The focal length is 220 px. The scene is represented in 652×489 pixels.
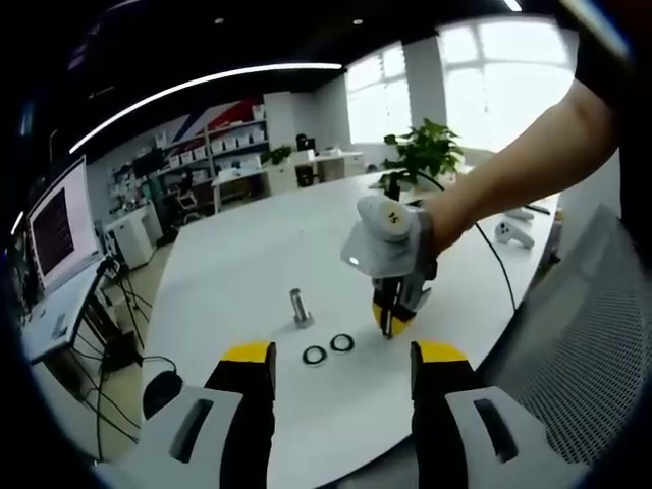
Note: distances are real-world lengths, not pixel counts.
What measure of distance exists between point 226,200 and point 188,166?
1.422 metres

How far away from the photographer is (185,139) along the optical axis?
12.254 feet

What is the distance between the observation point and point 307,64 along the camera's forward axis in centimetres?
285.9

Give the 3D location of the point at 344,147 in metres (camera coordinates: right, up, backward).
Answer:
(0.100, 2.245, -4.431)

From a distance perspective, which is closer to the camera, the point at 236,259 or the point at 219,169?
the point at 236,259

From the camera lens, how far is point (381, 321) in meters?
0.300

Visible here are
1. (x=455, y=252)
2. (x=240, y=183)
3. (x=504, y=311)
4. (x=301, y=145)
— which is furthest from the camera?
(x=240, y=183)

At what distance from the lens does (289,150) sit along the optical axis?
3129 millimetres

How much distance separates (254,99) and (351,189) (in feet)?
16.945

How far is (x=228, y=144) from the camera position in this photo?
4.153 meters

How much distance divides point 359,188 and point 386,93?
9.677ft

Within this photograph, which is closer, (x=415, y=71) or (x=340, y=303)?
(x=340, y=303)

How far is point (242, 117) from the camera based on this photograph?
4.240 metres

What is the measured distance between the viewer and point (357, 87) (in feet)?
11.116

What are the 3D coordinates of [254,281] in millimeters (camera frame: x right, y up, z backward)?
(-197, -77, -461)

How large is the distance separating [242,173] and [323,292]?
2.949 metres

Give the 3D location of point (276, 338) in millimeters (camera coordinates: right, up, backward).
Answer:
(-104, -148, -319)

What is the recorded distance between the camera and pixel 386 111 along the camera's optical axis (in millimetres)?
3035

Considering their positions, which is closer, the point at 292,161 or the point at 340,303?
the point at 340,303

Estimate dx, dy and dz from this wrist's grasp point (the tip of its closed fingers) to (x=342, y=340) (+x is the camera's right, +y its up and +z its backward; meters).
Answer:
(0.006, -0.091, -0.183)

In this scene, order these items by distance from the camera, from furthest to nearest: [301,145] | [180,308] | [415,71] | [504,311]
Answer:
[301,145]
[415,71]
[180,308]
[504,311]

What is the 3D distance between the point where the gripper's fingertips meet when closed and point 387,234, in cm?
8.4

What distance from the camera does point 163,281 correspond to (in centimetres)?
48.5

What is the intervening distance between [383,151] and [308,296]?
3659 millimetres

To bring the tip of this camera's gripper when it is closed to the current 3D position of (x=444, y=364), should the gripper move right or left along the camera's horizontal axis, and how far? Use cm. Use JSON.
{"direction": "right", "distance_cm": 4.8}

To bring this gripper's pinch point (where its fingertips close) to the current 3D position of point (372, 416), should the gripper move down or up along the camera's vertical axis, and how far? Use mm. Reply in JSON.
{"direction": "down", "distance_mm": 149}

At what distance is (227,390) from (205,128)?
571.5 cm
